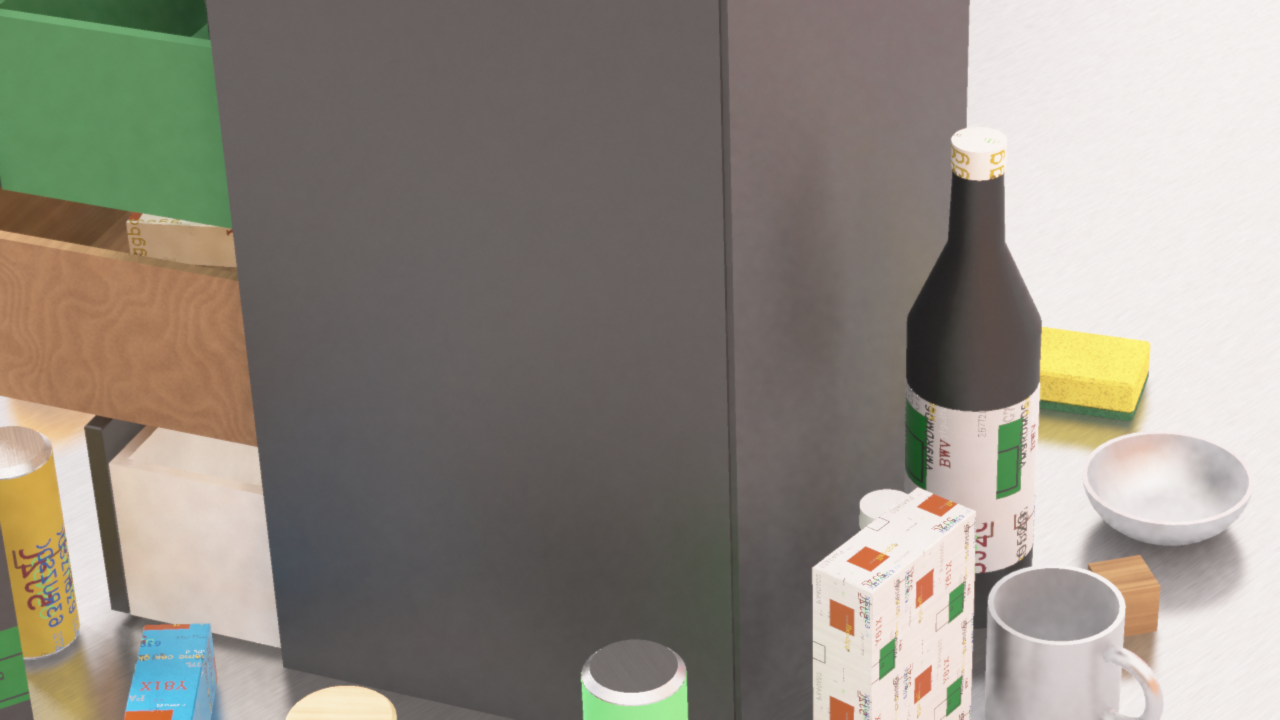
Between the bottle seen at (977, 371) and the sponge seen at (1092, 373), the nearer to the camera turns out to be the bottle.
The picture puts the bowl seen at (1167, 486) at a depth of 1.91 m.
The estimated distance from the sponge seen at (1092, 373) to the bowl seen at (1167, 486) is 0.11 m.
From where the picture was taken, the mug seen at (1062, 667) is about 1.67 m away.
